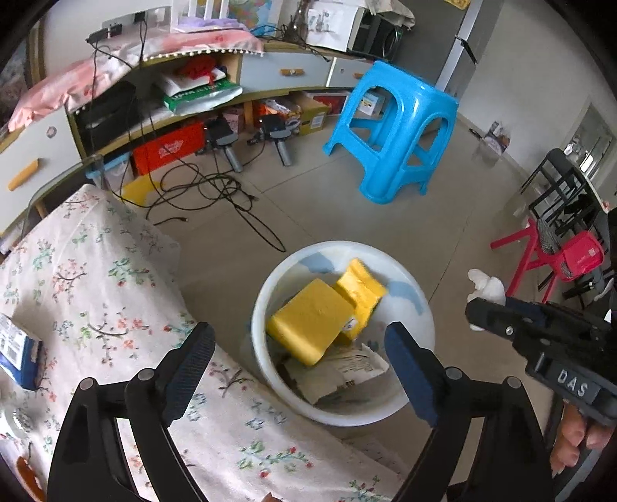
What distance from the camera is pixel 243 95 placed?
2.191ft

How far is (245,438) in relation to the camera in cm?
13.0

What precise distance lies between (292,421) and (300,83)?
1.061m

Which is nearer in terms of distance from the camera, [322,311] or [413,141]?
[322,311]

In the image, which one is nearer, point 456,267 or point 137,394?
point 137,394

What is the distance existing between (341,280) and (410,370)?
0.186 meters

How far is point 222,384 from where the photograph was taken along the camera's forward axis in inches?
5.92

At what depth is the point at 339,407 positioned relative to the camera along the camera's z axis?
0.194 meters

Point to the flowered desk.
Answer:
(96, 278)

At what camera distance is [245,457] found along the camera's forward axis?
12.2 cm

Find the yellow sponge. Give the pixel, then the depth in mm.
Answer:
(310,323), 221 mm

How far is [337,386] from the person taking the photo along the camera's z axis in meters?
0.211

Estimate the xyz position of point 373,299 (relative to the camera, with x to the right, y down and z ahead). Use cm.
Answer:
(7.8, 4.4, 24.8)

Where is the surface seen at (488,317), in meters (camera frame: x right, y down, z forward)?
(0.112, 0.035, 0.106)

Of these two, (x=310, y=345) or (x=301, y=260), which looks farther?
(x=301, y=260)

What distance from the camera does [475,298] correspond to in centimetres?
12.1

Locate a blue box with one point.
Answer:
(17, 357)

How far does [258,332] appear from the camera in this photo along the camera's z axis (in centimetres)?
19.2

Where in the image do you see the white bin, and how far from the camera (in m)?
[262,294], 0.212 m

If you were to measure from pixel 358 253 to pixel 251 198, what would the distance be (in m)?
0.498

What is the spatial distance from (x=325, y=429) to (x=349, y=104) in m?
0.934
